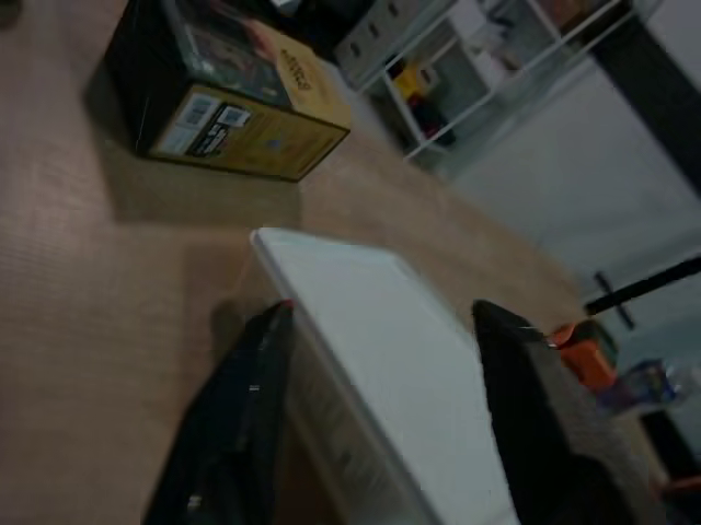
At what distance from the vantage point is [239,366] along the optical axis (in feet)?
0.26

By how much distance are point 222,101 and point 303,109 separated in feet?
0.22

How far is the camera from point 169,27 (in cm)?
24.9

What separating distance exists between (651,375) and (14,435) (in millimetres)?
684

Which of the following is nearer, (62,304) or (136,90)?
(62,304)

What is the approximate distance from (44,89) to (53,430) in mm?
198

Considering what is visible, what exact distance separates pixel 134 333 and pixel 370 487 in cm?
13.9

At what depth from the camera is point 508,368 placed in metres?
0.08

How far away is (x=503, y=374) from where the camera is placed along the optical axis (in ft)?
0.28

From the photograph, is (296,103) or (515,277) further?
(515,277)

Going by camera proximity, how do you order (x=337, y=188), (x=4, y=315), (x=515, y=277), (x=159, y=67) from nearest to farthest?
(x=4, y=315), (x=159, y=67), (x=337, y=188), (x=515, y=277)

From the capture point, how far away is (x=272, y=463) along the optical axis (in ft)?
0.25

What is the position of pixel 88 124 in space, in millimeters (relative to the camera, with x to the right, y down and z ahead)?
(-161, -86, 264)

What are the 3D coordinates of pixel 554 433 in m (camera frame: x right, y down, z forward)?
(0.032, 0.026, 0.067)

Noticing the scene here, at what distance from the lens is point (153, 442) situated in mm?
200

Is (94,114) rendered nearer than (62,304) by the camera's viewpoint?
No

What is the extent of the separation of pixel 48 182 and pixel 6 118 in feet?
0.14

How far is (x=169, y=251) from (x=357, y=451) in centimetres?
15.8

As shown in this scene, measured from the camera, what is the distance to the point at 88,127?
0.26 meters

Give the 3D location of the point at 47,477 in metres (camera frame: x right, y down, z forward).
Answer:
(-0.118, 0.083, 0.168)

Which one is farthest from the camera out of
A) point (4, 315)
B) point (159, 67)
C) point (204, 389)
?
point (159, 67)

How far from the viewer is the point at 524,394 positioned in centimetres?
7.8

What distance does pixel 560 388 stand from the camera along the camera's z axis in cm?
7.3
